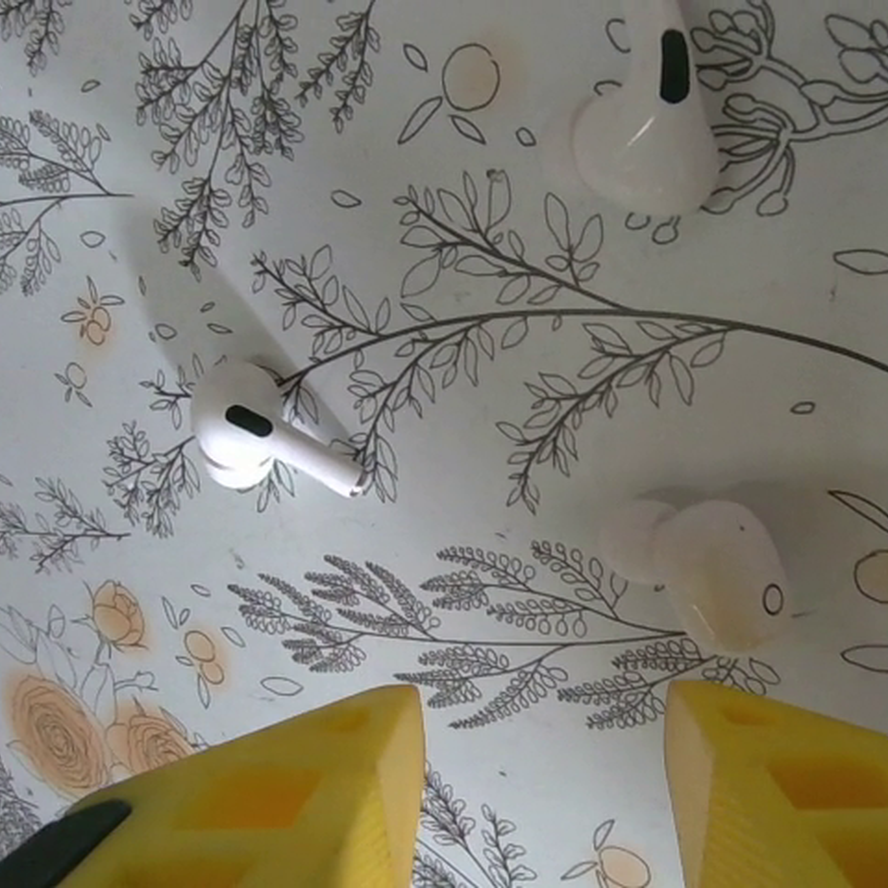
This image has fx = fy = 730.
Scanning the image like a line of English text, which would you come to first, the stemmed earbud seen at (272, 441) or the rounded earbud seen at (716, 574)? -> The stemmed earbud.
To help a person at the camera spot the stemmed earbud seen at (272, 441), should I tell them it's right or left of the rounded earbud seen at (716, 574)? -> Left.
